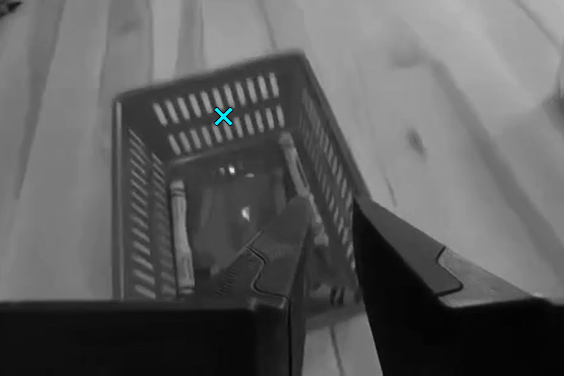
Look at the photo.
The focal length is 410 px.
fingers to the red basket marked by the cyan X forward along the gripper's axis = 14.8 cm
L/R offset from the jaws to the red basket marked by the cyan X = 5.9 cm to the left
